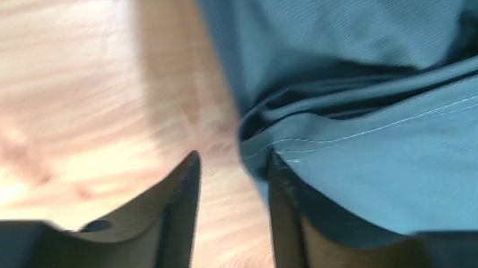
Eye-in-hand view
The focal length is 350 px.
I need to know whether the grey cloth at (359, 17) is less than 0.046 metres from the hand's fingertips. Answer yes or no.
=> No
